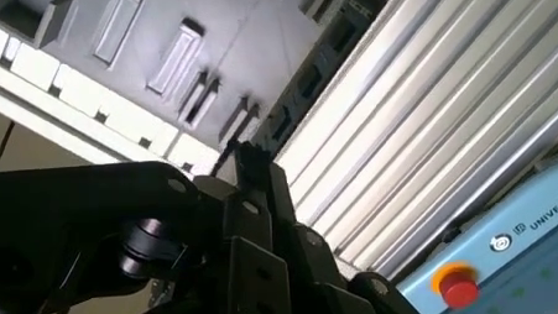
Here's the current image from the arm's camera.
[request] teleop here, will the red button seen at 458,288 fit between the pads at 0.5 in open? True or false?
[reply] False.
